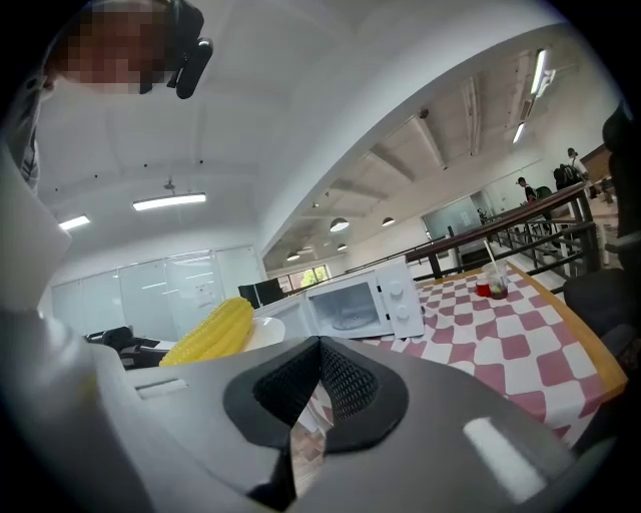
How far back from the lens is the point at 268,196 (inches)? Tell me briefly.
The point at 268,196 has a depth from the camera of 109.5 inches.

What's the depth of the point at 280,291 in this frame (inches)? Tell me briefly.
The point at 280,291 has a depth from the camera of 82.6 inches.

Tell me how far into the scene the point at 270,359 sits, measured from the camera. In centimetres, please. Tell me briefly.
The estimated depth of the point at 270,359 from the camera is 7.3 centimetres.

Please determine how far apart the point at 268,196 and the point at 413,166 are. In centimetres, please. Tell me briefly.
Measured point to point, the point at 268,196 and the point at 413,166 are 463.2 centimetres apart.

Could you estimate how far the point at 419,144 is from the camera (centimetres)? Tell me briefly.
Seen from the camera, the point at 419,144 lies at a depth of 317.4 centimetres.

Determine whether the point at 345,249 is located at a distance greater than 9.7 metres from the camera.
no

